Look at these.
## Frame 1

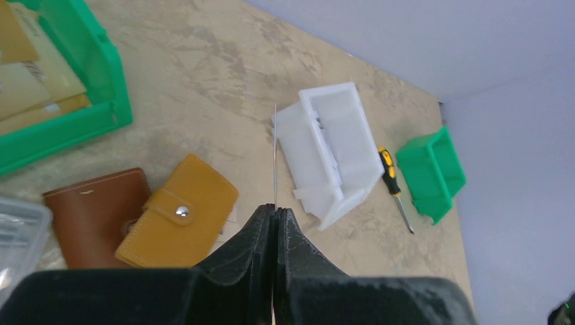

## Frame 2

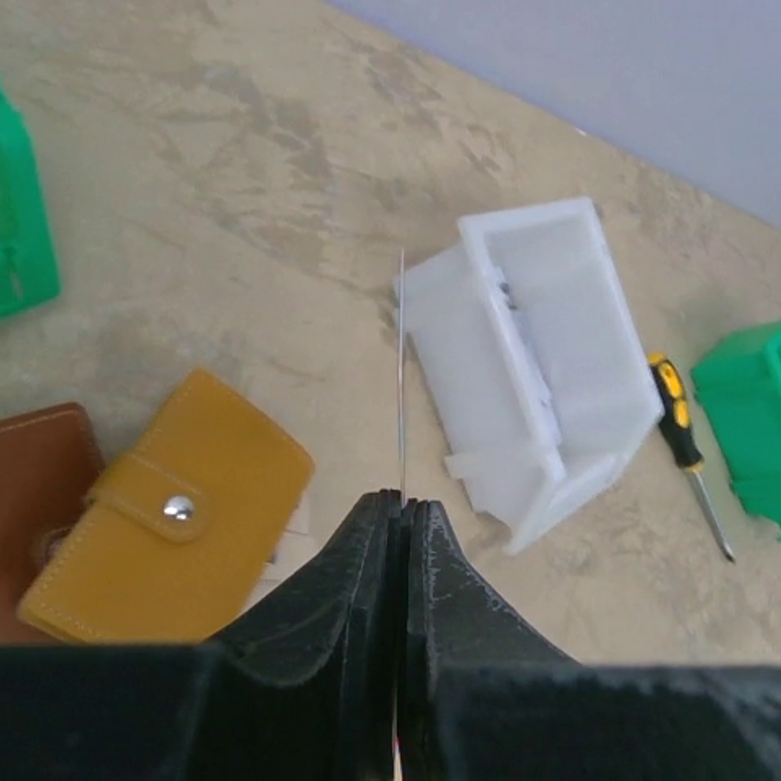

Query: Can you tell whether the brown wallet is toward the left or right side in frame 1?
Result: left
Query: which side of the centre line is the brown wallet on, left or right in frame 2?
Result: left
